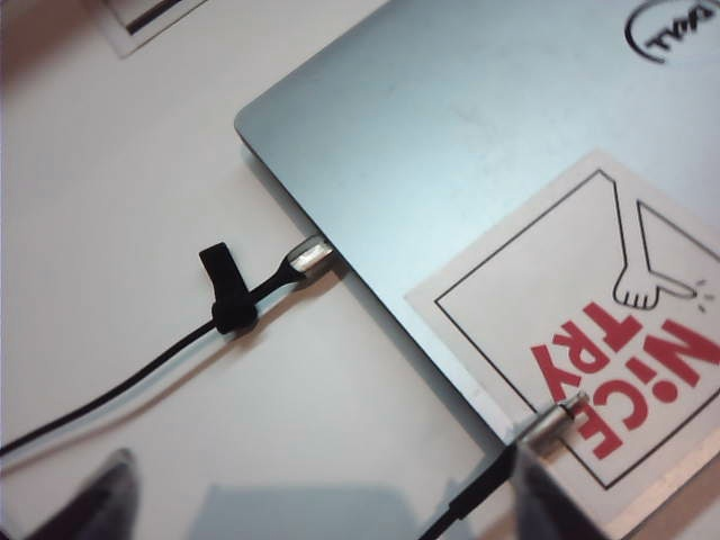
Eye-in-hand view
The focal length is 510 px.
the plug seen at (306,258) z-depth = 20.9 centimeters
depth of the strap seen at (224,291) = 22.1 centimeters
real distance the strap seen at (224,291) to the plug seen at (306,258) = 4.1 centimeters
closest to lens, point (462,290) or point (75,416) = point (462,290)
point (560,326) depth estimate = 16.5 centimeters
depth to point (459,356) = 16.9 centimeters
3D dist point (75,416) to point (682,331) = 22.8 centimeters
